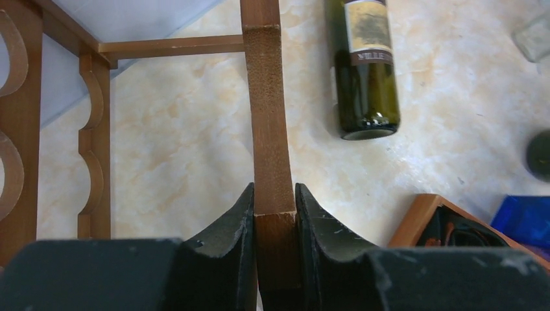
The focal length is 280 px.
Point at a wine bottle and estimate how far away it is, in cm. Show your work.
Location: (358, 27)
Edges: (331, 71), (392, 63)
Span in the image = sqrt((392 - 331)^2 + (71 - 63)^2) = 62 px
Physical span: about 6.6 cm
Depth = focal length * physical span / span in the image = 280 * 6.6 / 62 = 29.8 cm
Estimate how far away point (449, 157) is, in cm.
35.6
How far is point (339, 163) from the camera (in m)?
0.36
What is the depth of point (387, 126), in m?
0.30
